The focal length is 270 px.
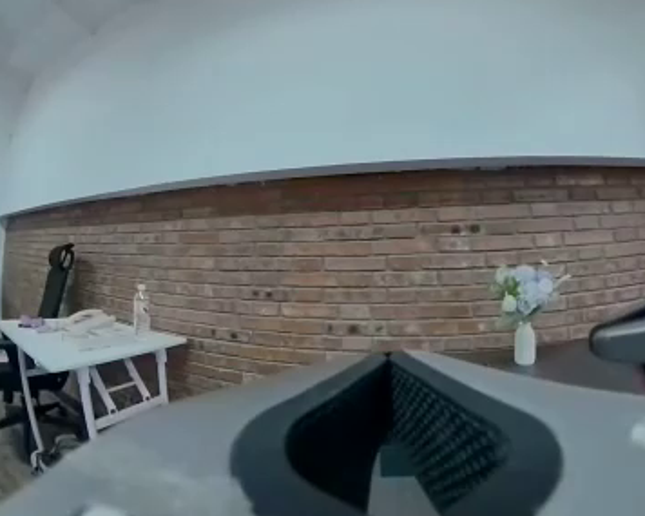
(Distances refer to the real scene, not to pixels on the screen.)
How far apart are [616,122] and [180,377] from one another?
208.4cm

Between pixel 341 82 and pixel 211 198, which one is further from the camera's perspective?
pixel 211 198

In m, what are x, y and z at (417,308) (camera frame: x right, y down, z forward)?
(0.322, 0.183, 0.909)

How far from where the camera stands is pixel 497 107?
701mm

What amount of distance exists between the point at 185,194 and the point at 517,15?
1.676 meters

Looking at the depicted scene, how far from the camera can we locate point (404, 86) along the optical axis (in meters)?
0.810

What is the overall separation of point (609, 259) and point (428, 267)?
0.708 meters

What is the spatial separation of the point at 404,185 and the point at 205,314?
98.0 cm

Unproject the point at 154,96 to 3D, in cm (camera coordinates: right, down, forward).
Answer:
(-92.2, -79.8, 122.0)

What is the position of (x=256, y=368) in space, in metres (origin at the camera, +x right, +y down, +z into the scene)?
(-0.269, 0.442, 1.097)

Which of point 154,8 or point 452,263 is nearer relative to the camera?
point 452,263

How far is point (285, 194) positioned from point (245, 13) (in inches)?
40.00

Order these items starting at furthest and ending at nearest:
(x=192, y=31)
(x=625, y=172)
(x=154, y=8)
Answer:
(x=154, y=8) > (x=192, y=31) > (x=625, y=172)

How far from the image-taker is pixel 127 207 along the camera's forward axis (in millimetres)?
1394

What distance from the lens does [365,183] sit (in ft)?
3.222

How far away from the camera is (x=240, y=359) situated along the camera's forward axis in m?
1.121

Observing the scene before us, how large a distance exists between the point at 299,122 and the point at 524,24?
3.277 ft

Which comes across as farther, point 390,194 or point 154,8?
point 154,8

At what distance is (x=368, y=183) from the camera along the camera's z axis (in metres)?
0.977

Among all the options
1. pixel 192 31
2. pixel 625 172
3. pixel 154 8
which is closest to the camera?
pixel 625 172

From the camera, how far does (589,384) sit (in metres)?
0.443

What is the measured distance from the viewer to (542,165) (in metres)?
0.761

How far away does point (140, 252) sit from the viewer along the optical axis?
1.337m
